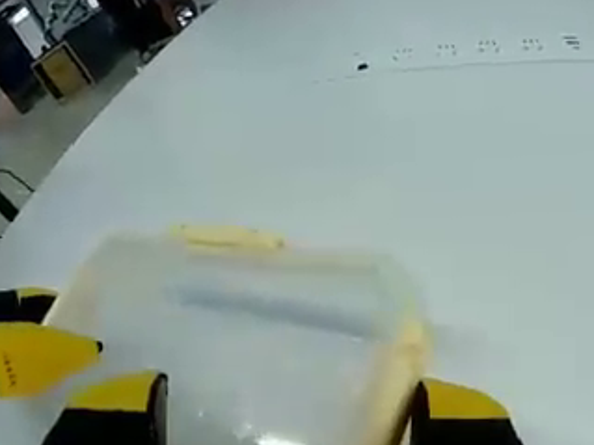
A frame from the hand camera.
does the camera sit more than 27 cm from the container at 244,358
no
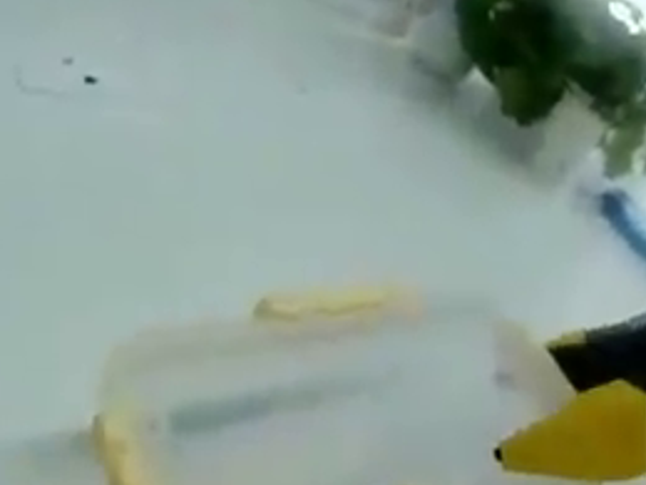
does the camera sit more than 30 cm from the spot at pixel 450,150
yes
